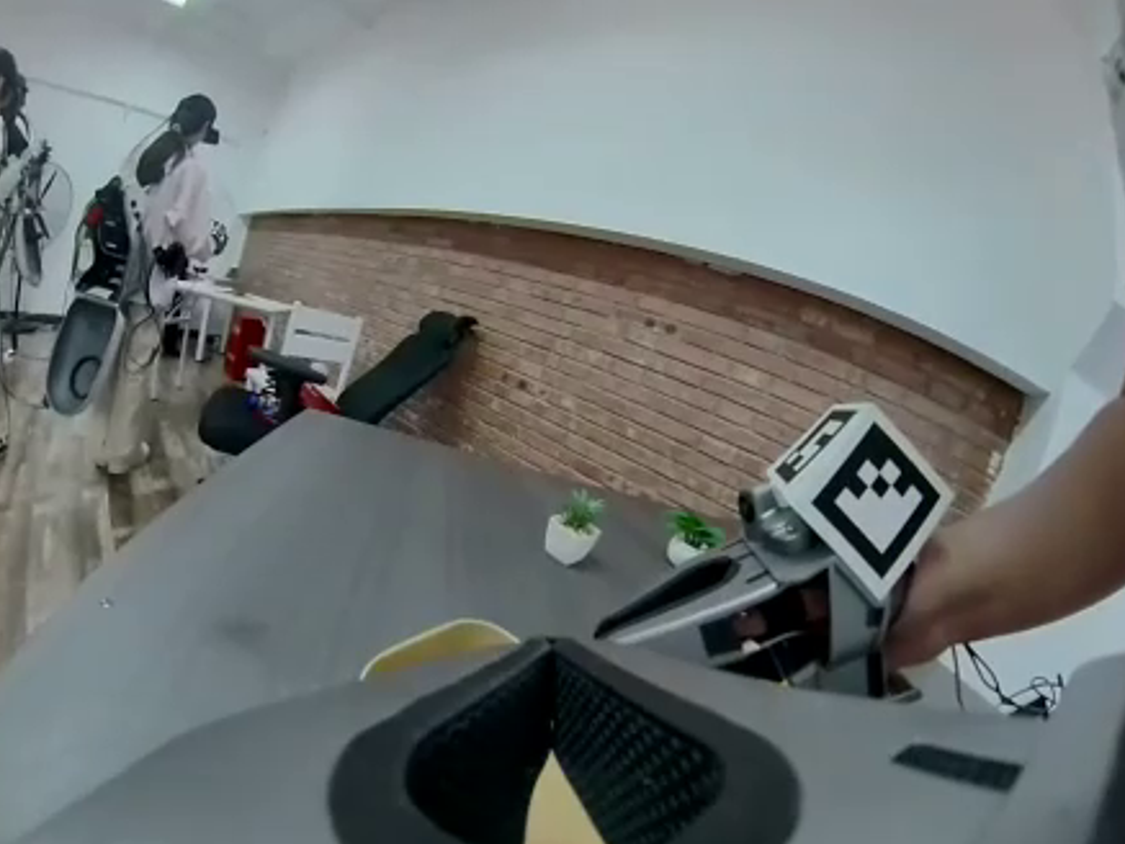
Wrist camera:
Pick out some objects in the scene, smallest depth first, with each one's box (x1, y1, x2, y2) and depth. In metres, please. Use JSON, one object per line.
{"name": "small potted plant", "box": [546, 489, 605, 566], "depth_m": 0.464}
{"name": "small potted plant", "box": [667, 509, 723, 566], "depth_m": 0.557}
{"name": "black office chair", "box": [198, 311, 476, 455], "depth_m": 1.049}
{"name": "white chair", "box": [278, 304, 363, 399], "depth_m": 1.716}
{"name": "red bag", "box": [224, 316, 265, 383], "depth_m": 2.622}

